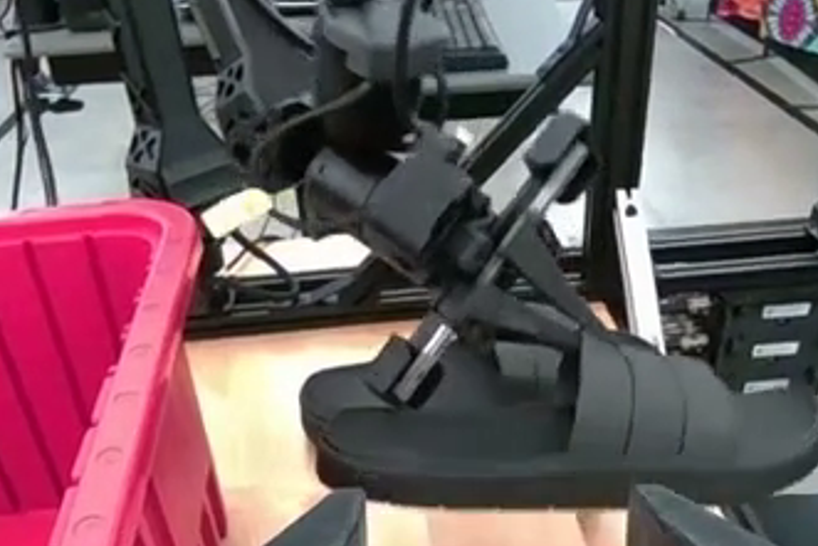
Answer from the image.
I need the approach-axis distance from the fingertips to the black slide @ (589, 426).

25.7 cm

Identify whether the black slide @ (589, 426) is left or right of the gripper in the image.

right

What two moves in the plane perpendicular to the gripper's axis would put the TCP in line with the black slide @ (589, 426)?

right 6.8 cm / down 10.0 cm

